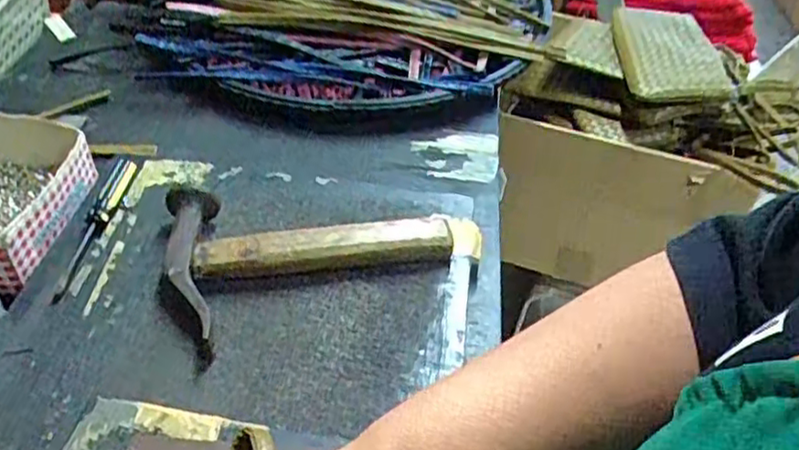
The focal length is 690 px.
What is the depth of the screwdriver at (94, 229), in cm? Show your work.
Edge pixels: (131, 159), (52, 303)
Actual span parallel to the image plane ≈ 12.0 cm
Span in pixels = √((131 - 52)² + (303 - 159)²) = 164 px
Depth = focal length · actual span / span in pixels = 690 · 12.0 / 164 = 50.5 cm
